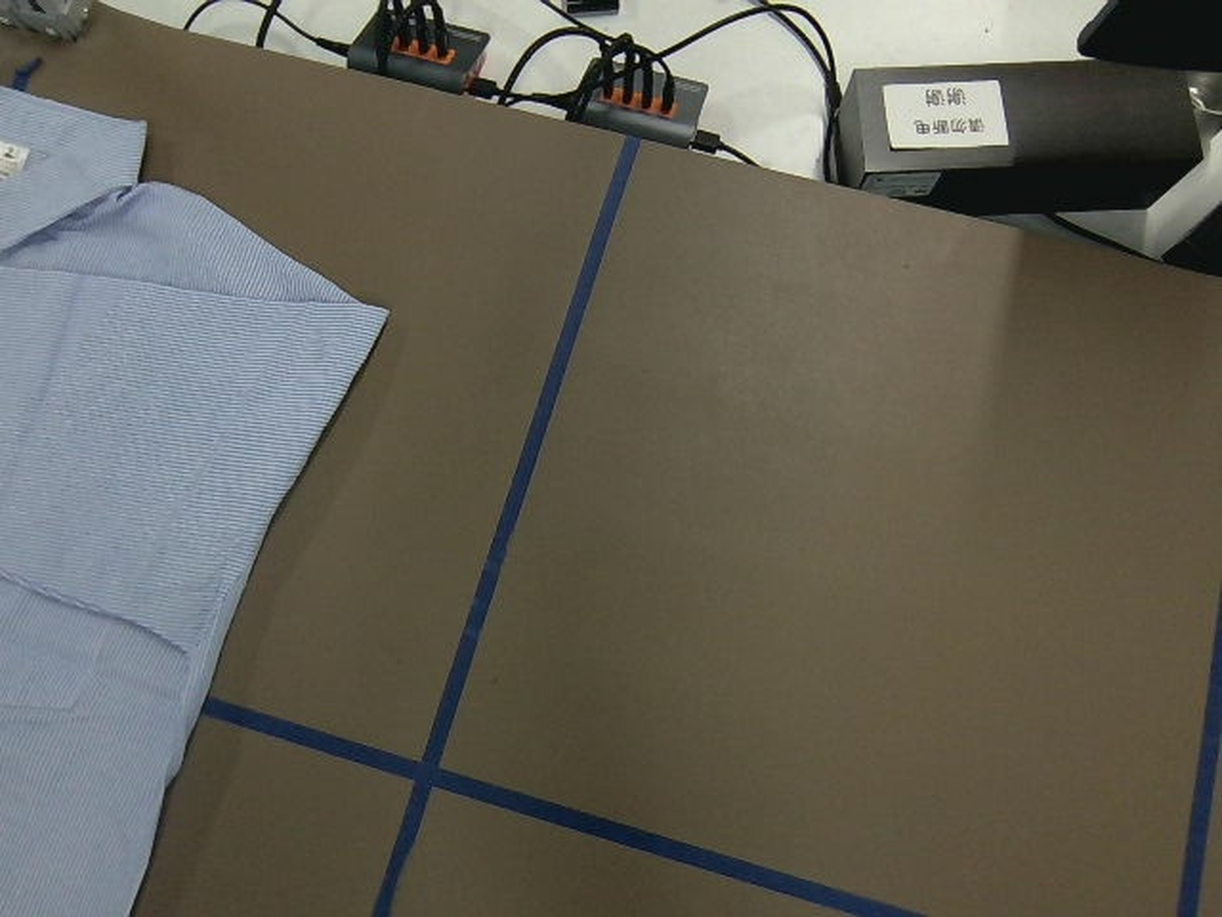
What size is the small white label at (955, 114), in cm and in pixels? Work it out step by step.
True size ≈ 7.9 cm
Edge pixels: (886, 118), (1002, 112)
Size in pixels = √((1002 - 886)² + (118 - 112)²) = 116 px
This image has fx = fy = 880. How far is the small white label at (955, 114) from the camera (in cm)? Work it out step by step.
Distance from the camera = focal length × true size / size in pixels = 880 × 7.9 / 116 = 59.9 cm
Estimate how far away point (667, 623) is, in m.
0.492
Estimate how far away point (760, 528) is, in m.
0.503
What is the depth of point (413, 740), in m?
0.480
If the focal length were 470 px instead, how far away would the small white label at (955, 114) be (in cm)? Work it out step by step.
Distance from the camera = focal length × true size / size in pixels = 470 × 7.9 / 116 = 32.0 cm
